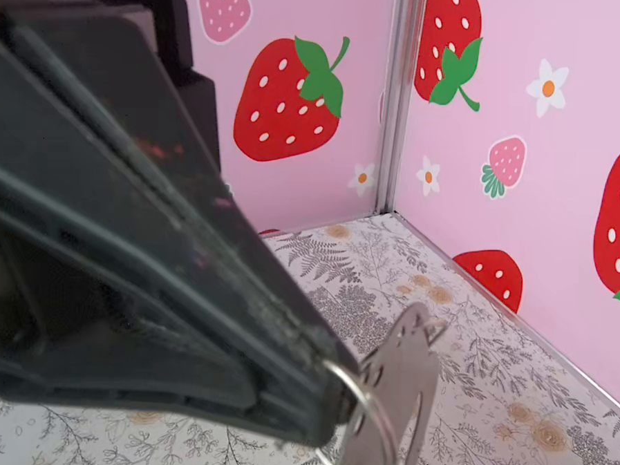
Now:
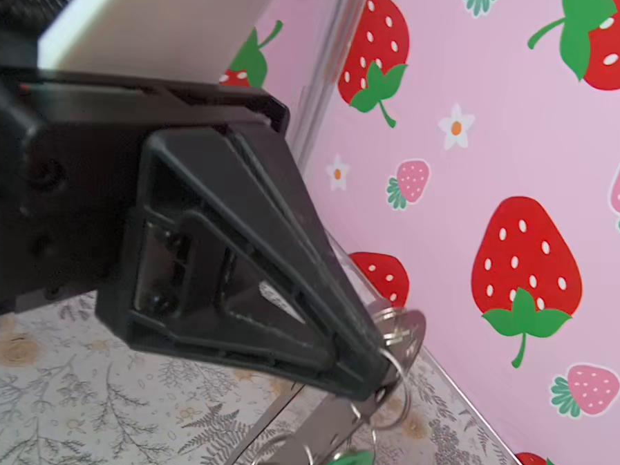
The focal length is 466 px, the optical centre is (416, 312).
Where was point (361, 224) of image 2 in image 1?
[460, 224]
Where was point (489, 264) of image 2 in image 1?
[613, 234]
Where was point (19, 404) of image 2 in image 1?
[151, 460]
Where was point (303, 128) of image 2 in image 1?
[388, 140]
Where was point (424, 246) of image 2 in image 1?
[533, 230]
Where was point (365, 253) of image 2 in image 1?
[469, 253]
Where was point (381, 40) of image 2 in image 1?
[451, 22]
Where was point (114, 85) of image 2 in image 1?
moved
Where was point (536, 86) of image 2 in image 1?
out of view
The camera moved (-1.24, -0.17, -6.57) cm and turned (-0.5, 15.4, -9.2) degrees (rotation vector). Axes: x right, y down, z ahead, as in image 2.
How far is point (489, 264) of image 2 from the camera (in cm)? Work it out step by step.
In image 1: (613, 234)
Lens distortion: small
With the camera's turn undone = (613, 234) rotated by (0.5, -15.4, 9.2) degrees = (487, 256)
Shift in y = 256 - 264 = -8 px, too small to triangulate
Estimated depth ≈ 69.1 cm
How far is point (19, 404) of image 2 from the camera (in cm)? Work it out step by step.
In image 1: (151, 460)
Lens distortion: small, but non-square pixels can throw off triangulation
Estimated depth ≈ 41.6 cm
